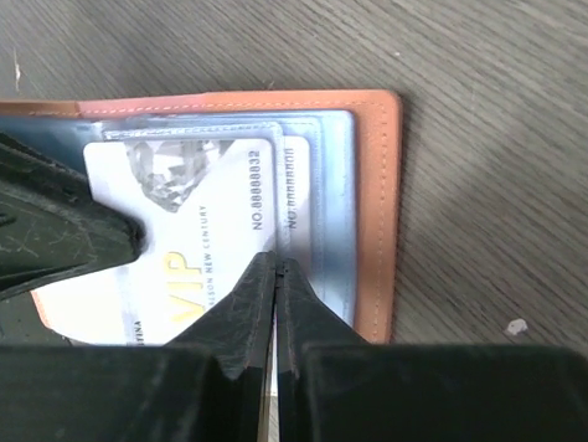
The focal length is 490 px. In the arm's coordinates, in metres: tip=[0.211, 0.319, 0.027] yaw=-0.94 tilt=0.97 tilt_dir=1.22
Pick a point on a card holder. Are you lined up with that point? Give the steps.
Card holder: pixel (377, 212)
Where the gripper would land if lowered straight down: (302, 262)
Error right in the picture ≈ 0.030 m
Error up in the picture ≈ 0.020 m
Picture right, in the arm's axes = (cos(yaw), sin(yaw)) = (cos(-0.94), sin(-0.94)) = (0.590, -0.808)
Picture up, in the arm's axes = (-sin(yaw), cos(yaw)) = (0.808, 0.590)
Move = error right × picture right + error up × picture up = 0.030 × (0.590, -0.808) + 0.020 × (0.808, 0.590) = (0.034, -0.012) m
New position = tip + move = (0.211, 0.319) + (0.034, -0.012) = (0.245, 0.307) m
Distance to move = √(0.034² + (-0.012)²) = 0.036 m
Lined up (within 0.02 m)? 0.036 ≥ 0.02, so no
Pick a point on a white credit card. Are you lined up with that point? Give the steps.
White credit card: pixel (178, 232)
Where the gripper would land if lowered straight down: (302, 262)
Error right in the picture ≈ -0.023 m
Error up in the picture ≈ 0.012 m
Picture right, in the arm's axes = (cos(yaw), sin(yaw)) = (cos(-0.94), sin(-0.94)) = (0.590, -0.808)
Picture up, in the arm's axes = (-sin(yaw), cos(yaw)) = (0.808, 0.590)
Move = error right × picture right + error up × picture up = -0.023 × (0.590, -0.808) + 0.012 × (0.808, 0.590) = (-0.004, 0.026) m
New position = tip + move = (0.211, 0.319) + (-0.004, 0.026) = (0.207, 0.345) m
Distance to move = √((-0.004)² + 0.026²) = 0.026 m
Lined up (within 0.02 m)? 0.026 ≥ 0.02, so no
